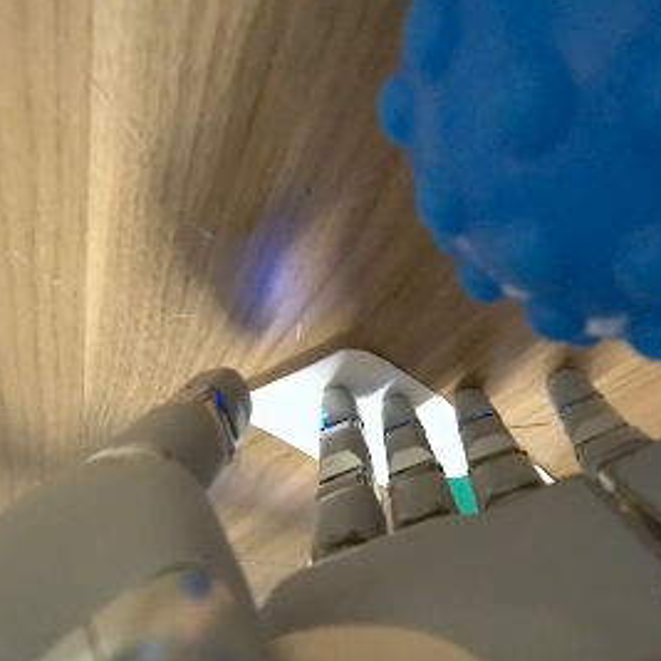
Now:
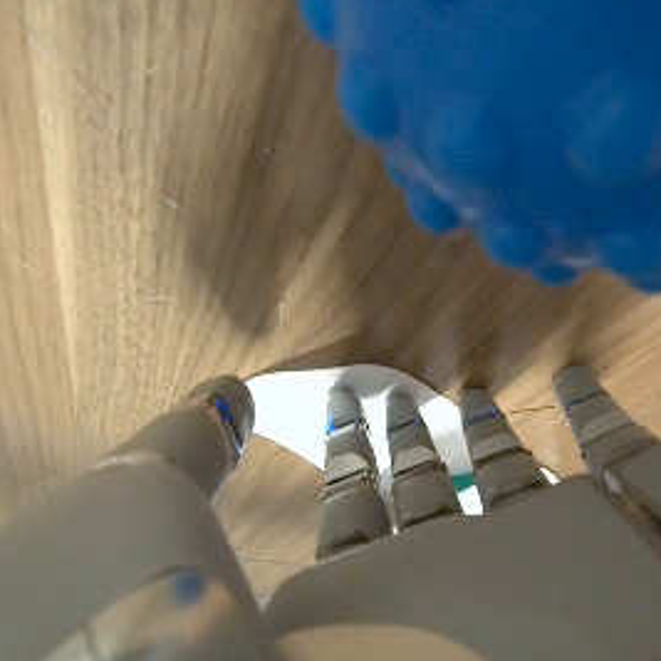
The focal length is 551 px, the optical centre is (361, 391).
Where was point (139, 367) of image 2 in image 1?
[154, 378]
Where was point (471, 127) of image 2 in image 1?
[537, 244]
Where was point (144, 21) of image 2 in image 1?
[202, 79]
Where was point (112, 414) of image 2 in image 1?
[121, 420]
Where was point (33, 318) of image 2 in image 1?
[55, 330]
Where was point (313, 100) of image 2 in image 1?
[350, 151]
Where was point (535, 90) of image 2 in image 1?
[594, 225]
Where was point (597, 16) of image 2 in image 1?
[648, 181]
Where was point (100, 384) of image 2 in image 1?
[112, 392]
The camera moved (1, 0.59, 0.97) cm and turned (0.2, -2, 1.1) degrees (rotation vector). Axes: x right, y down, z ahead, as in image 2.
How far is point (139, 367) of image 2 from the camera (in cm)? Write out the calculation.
Same point in image 1: (154, 378)
Lens distortion: small
With the camera's turn undone = (154, 378) rotated by (-0.2, 2, -1.1) degrees = (175, 384)
Disparity in x = 175 - 139 = 36 px
Pixels from centre = 175 - 361 = -186 px
Depth = (focal length · move right - pixels from centre · move ahead) / disparity = (551 · 1 - (-186) · 0.97) / 36 = (551 - (-180.42)) / 36 = 731.42 / 36 = 20.3 cm
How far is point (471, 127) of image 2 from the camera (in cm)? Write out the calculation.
Same point in image 1: (537, 244)
Lens distortion: small, but non-square pixels can throw off triangulation
Depth by eye ≈ 4.4 cm
